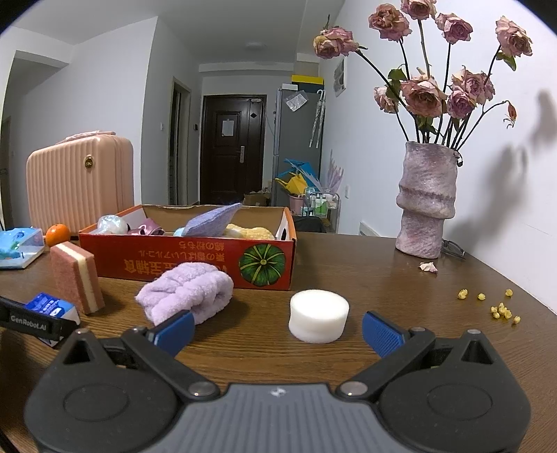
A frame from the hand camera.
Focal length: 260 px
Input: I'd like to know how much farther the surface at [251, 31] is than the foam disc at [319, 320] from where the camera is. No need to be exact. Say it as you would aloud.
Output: two hundred twenty-four centimetres
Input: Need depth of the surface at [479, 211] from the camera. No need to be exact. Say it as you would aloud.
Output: fifty-two centimetres
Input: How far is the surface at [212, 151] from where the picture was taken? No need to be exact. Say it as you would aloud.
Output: four hundred forty-two centimetres
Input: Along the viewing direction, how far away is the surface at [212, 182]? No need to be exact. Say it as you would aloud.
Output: four hundred sixty-three centimetres
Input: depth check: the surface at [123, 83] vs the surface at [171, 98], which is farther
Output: the surface at [171, 98]
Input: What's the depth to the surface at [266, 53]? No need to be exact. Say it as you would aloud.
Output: three hundred twenty-four centimetres
